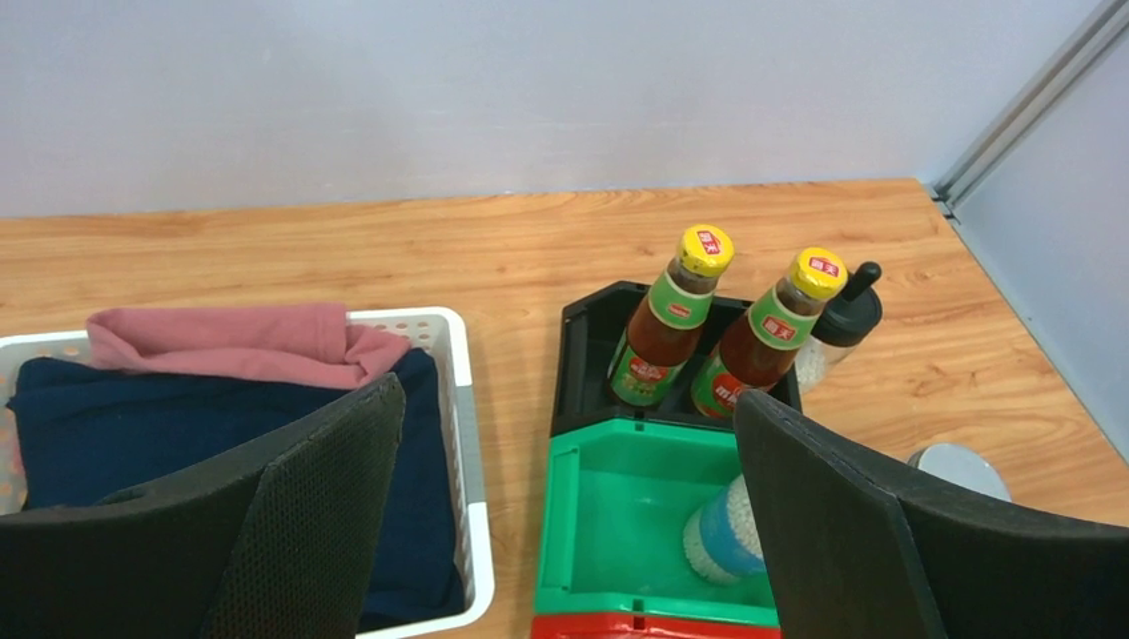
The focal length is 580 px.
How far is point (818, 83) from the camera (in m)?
0.570
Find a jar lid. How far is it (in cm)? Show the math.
Pixel: (951, 462)
Edges: (922, 450), (1004, 483)
Apparent size = √((1004 − 922)² + (483 − 450)²) = 88 px
Actual size ≈ 5.1 cm
Distance from the camera = focal length × actual size / apparent size = 580 × 5.1 / 88 = 33.6 cm
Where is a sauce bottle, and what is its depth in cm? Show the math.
Pixel: (657, 346)
Edges: (643, 301), (700, 330)
Apparent size = √((700 − 643)² + (330 − 301)²) = 64 px
Actual size ≈ 4.3 cm
Distance from the camera = focal length × actual size / apparent size = 580 × 4.3 / 64 = 39.0 cm
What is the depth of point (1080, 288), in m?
0.634
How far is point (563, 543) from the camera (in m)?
0.378
